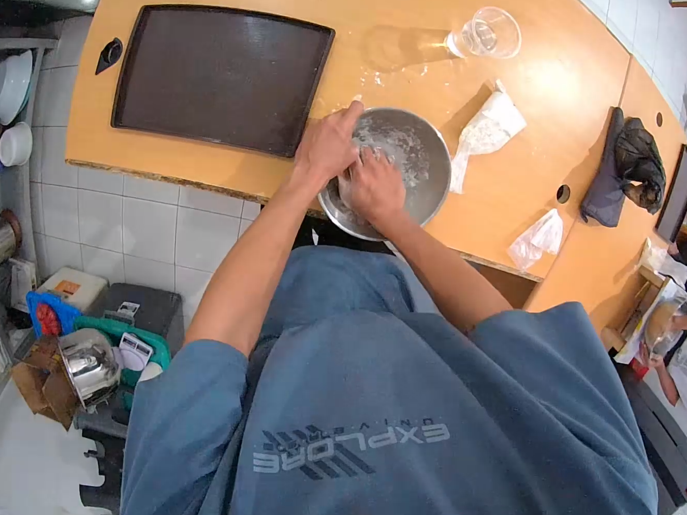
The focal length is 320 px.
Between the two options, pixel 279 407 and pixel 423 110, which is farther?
pixel 423 110

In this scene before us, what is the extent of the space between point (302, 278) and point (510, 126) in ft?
1.534

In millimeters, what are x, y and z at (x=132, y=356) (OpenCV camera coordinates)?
(-820, 368, 984)

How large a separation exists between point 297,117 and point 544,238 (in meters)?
0.589

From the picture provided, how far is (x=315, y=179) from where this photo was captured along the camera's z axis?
0.421 m

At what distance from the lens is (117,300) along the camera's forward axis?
1161mm

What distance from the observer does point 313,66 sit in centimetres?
46.1

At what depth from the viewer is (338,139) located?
1.393 ft

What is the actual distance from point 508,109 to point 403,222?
313 millimetres

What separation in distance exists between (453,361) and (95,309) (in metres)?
1.368

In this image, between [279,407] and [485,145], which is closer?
[279,407]

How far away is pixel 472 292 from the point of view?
35.0 cm

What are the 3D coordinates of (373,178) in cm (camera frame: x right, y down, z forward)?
(4.7, -12.5, 49.0)

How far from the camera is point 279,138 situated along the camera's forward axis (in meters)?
0.506

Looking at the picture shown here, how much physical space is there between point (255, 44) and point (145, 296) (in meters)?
1.231

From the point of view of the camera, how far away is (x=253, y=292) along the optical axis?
320mm

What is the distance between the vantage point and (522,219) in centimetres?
63.6

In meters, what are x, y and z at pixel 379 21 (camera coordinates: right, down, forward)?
(0.055, -0.409, 0.437)

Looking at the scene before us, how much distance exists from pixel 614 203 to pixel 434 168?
1.653ft

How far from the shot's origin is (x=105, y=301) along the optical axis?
110.8cm
